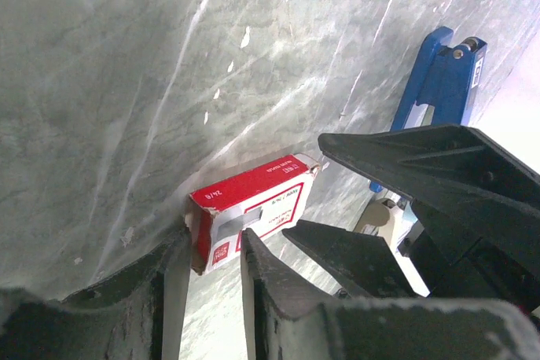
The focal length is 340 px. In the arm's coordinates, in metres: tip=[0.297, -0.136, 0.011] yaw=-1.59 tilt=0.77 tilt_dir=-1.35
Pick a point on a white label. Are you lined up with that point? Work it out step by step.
White label: at (478, 63)
Where the gripper would land, going straight down: (214, 230)
Gap right in the image ≈ 0.212 m
Gap up in the image ≈ 0.028 m
Image right, in the arm's axes = (cos(yaw), sin(yaw)) = (cos(-1.59), sin(-1.59)) = (-0.019, -1.000)
Image up, in the arm's axes = (-sin(yaw), cos(yaw)) = (1.000, -0.019)
Move = gap right × image right + gap up × image up = 0.212 × (-0.019, -1.000) + 0.028 × (1.000, -0.019) = (0.024, -0.213) m
Goal = tip + move = (0.297, -0.136) + (0.024, -0.213) = (0.321, -0.349) m
Length of the move = √(0.024² + (-0.213)²) = 0.214 m
Lined up (within 0.02 m)? 0.214 ≥ 0.02, so no
